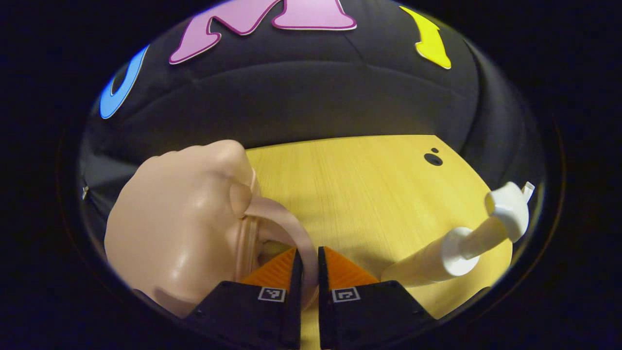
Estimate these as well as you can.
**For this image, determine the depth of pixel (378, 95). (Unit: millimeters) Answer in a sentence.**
The range from the camera to pixel (378, 95) is 299 millimetres.

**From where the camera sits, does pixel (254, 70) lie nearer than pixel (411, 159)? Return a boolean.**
True

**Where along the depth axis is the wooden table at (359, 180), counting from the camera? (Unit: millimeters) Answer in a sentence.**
In camera coordinates, the wooden table at (359, 180) has a depth of 314 millimetres.

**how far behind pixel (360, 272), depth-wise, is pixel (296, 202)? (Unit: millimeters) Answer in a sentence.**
The extra depth of pixel (296, 202) over pixel (360, 272) is 198 millimetres.

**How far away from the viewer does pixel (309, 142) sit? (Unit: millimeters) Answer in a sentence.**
In camera coordinates, pixel (309, 142) has a depth of 434 millimetres.

